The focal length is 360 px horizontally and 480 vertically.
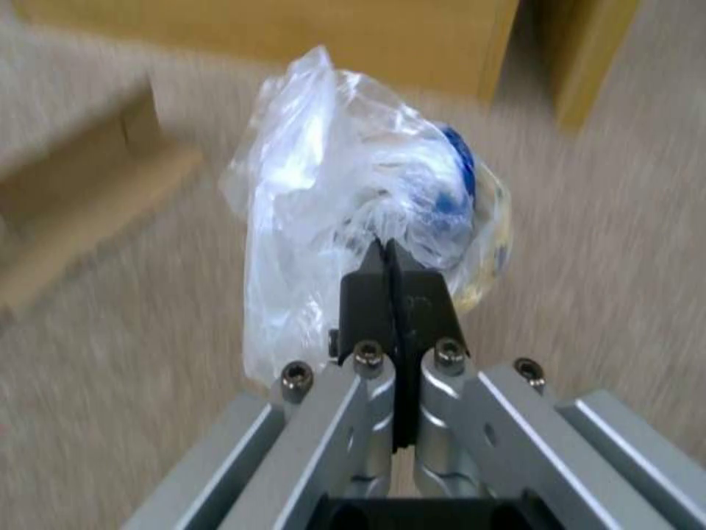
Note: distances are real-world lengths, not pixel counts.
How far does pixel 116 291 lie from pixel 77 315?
0.03m

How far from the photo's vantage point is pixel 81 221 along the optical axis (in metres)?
0.29

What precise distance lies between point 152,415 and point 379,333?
0.20 meters

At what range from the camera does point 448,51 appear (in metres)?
0.37

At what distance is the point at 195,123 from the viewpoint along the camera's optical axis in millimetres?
382

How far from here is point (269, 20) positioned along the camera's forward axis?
0.39 metres

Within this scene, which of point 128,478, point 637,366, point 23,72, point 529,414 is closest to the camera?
point 529,414

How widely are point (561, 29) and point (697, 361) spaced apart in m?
0.28

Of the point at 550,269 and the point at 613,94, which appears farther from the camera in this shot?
the point at 613,94

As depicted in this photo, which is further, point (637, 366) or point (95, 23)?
point (95, 23)

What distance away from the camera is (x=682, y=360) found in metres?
0.26

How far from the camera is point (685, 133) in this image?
40.3 cm

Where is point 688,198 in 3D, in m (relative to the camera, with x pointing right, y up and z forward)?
(0.335, 0.050, 0.351)

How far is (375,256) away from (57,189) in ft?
0.98

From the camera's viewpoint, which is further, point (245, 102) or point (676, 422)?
point (245, 102)

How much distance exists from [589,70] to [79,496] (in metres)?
0.49

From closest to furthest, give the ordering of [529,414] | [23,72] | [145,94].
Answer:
[529,414], [145,94], [23,72]

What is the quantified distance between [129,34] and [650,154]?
0.61 m

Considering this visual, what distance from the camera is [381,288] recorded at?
0.387 feet

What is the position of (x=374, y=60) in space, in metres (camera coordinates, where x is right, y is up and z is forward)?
(0.024, 0.169, 0.393)

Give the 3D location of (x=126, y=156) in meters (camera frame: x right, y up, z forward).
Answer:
(-0.214, 0.077, 0.333)

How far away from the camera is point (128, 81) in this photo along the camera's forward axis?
0.42 m

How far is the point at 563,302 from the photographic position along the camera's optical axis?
0.939 ft
